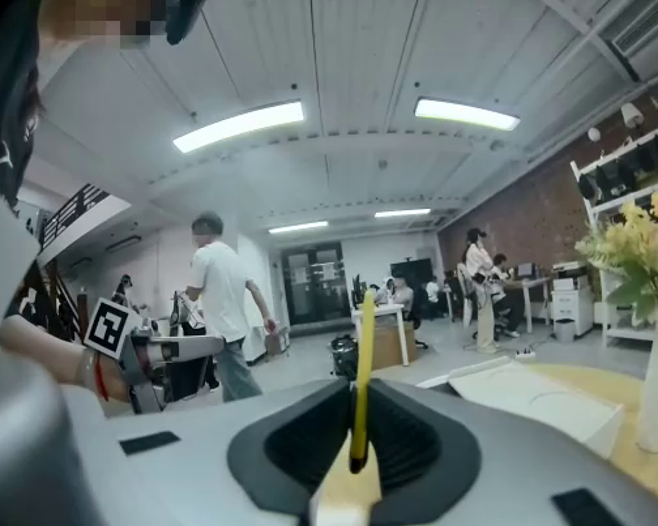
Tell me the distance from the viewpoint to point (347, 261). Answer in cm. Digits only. 484
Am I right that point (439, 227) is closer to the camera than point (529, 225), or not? no
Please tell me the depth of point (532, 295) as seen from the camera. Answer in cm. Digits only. 221
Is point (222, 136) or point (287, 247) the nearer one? point (222, 136)
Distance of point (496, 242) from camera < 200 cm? no
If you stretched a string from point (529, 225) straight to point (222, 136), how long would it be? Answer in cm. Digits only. 438
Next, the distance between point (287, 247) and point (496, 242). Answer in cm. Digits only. 478
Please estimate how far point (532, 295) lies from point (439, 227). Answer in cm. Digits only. 308
